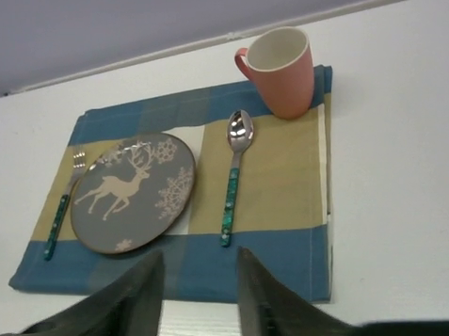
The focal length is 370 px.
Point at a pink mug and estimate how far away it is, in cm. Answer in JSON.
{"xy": [277, 71], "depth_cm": 45.3}
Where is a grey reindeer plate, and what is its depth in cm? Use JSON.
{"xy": [134, 190], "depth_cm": 57.6}
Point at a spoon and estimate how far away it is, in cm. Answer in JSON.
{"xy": [241, 131], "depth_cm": 53.8}
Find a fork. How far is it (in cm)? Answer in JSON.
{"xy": [77, 152], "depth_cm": 67.9}
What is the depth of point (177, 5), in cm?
67.6
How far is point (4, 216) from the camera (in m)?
0.667
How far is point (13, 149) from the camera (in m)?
0.766
